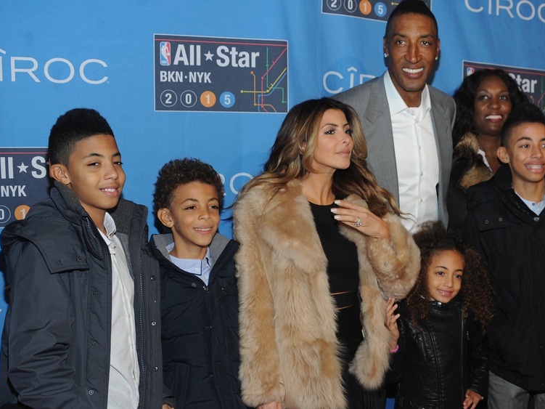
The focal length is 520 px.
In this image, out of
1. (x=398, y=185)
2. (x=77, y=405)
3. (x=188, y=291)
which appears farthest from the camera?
(x=398, y=185)

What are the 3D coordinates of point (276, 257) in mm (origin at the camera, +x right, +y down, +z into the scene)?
(17, 233, 2297)

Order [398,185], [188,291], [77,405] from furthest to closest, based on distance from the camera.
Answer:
[398,185]
[188,291]
[77,405]

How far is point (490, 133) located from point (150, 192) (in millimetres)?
2039

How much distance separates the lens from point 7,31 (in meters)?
2.68

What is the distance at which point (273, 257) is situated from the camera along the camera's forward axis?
2303 mm

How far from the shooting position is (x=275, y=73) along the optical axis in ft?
9.99

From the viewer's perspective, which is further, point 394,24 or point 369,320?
point 394,24

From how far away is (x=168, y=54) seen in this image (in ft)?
9.46

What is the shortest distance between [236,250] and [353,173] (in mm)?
751

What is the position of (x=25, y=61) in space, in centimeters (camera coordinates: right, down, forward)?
(-125, -73, 271)

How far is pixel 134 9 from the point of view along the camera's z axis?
9.27 feet

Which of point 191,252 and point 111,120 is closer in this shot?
point 191,252

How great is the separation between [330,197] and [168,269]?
0.86m

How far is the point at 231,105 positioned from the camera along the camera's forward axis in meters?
2.99

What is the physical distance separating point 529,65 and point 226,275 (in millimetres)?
2771

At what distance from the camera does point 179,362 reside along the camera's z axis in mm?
2131

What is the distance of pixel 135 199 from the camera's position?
9.45 ft

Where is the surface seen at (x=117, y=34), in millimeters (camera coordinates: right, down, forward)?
(-818, -901, 2811)

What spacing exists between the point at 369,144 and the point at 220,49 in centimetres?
100

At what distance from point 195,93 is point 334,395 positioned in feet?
5.74

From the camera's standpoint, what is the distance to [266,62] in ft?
9.92

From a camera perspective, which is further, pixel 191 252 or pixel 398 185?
pixel 398 185
